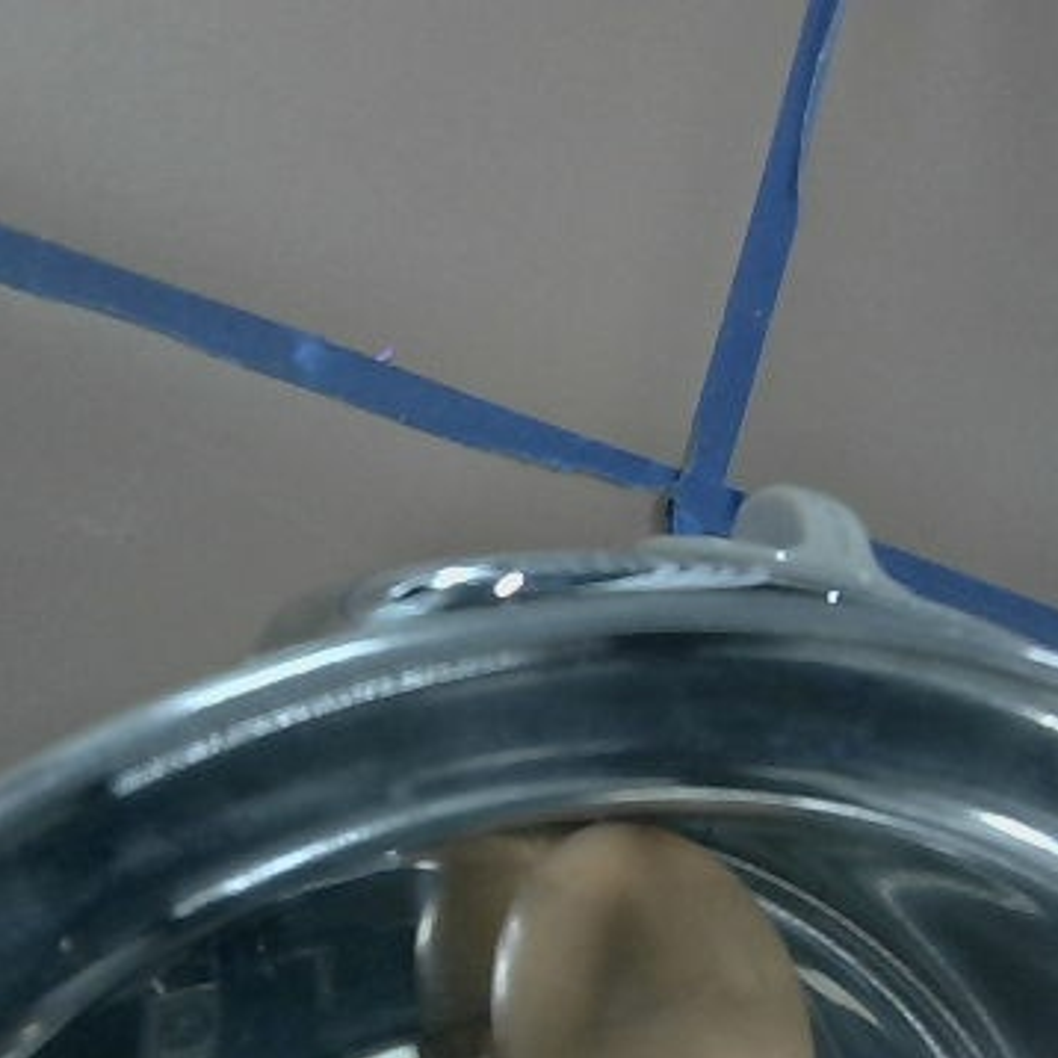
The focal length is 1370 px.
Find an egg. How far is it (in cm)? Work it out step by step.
Position in the image: (651, 1021)
Endpoints: (495, 1043), (811, 1043)
Apparent span = 811 − 495 = 316 px
Actual span ≈ 4.2 cm
Depth = focal length × actual span / apparent span = 1370 × 4.2 / 316 = 18.2 cm
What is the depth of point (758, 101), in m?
0.28
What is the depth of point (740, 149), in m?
0.28
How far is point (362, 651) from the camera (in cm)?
11.7
